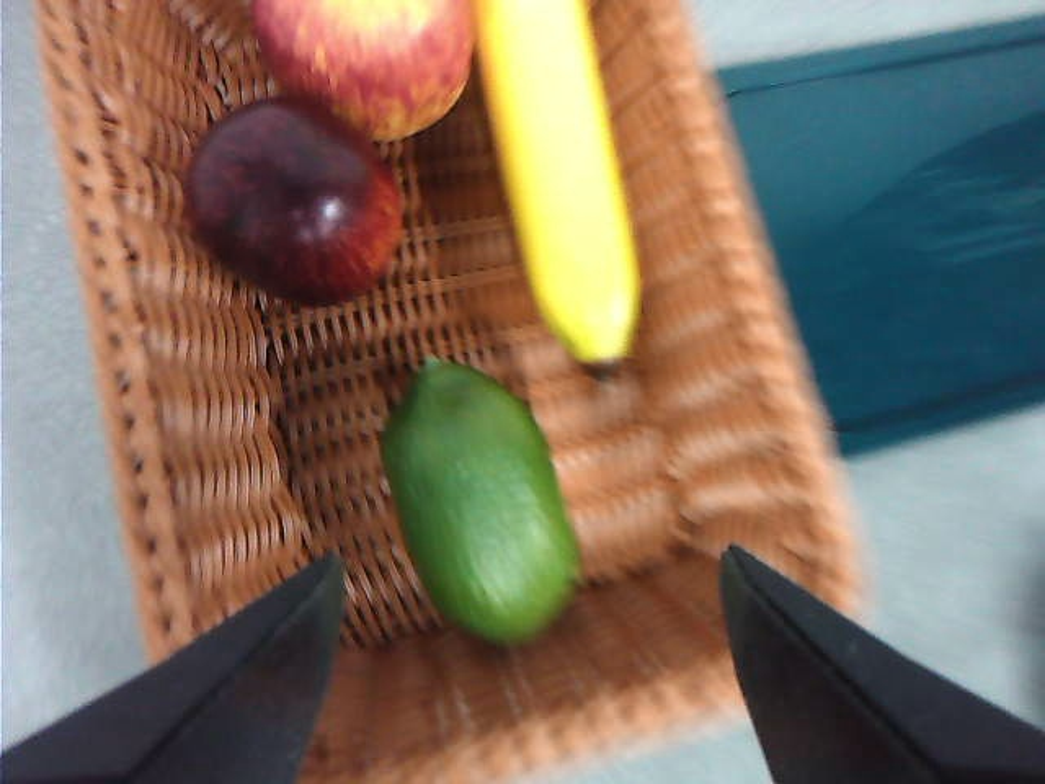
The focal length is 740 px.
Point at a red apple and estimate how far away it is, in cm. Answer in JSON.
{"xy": [366, 53], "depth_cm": 22.3}
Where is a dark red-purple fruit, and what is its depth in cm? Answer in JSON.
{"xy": [293, 200], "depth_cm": 21.3}
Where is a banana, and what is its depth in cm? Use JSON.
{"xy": [560, 182], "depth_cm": 24.4}
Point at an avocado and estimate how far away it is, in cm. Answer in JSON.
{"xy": [480, 500], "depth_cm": 20.9}
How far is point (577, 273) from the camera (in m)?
0.24
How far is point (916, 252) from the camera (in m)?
0.31
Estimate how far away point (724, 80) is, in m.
0.31
